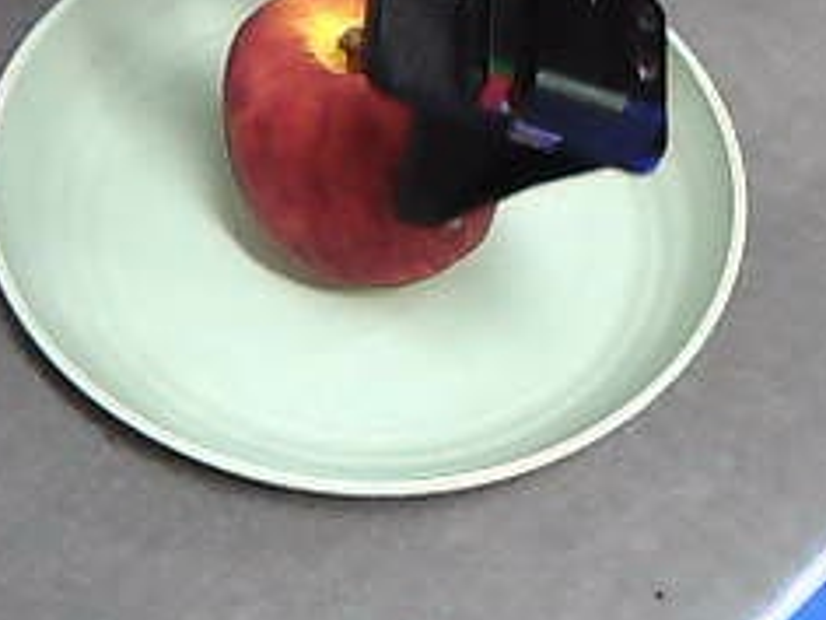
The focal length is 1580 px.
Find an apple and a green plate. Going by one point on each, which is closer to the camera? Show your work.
Apple: at (313, 134), depth ≈ 37.2 cm
Green plate: at (446, 383), depth ≈ 41.1 cm
Comparison: 37.2 < 41.1
Closer: apple
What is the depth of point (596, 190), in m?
0.443
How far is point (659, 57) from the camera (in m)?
0.335
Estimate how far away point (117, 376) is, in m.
0.395
